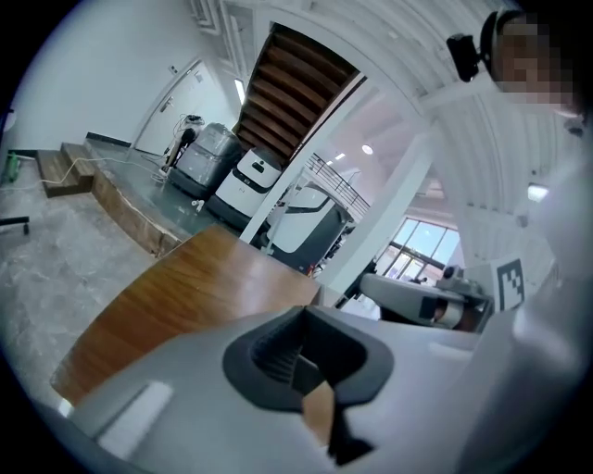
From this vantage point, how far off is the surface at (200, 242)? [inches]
13.7 inches
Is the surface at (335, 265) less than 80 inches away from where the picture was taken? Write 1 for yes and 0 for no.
1
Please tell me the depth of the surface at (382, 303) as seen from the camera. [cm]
11.2 centimeters
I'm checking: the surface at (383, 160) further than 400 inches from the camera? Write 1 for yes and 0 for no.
0
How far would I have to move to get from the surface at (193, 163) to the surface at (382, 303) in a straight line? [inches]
90.3 inches
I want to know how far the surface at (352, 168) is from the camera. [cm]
613.1 centimeters
